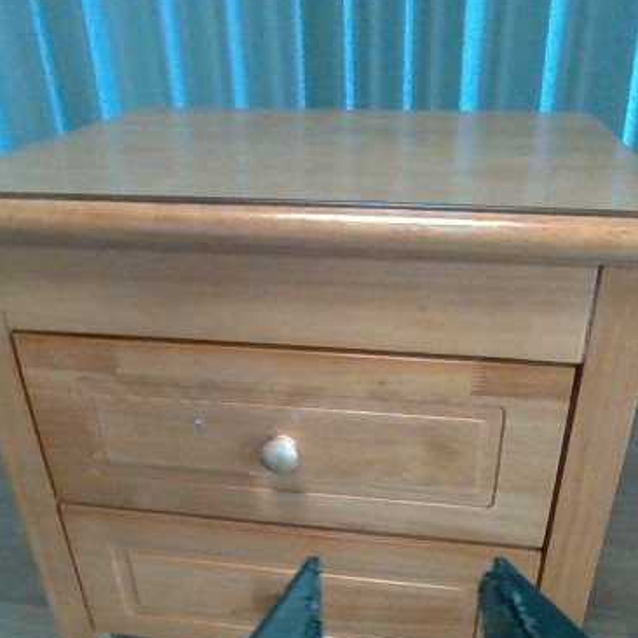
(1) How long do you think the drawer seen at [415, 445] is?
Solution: 371 millimetres
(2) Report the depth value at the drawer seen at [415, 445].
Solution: 466 millimetres
